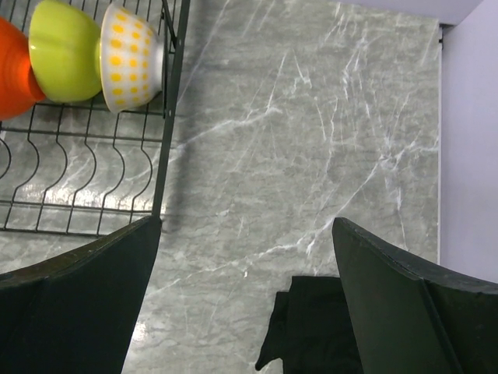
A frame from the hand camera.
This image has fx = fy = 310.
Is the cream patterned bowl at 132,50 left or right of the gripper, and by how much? It comes to 123 millimeters to the left.
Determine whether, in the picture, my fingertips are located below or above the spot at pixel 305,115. The fingertips appear below the spot at pixel 305,115 in the picture.
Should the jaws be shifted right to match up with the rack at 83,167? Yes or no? No
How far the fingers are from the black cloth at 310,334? Close to 267 millimeters.
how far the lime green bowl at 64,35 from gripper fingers 308 millimeters away.
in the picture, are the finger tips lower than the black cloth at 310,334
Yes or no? No.
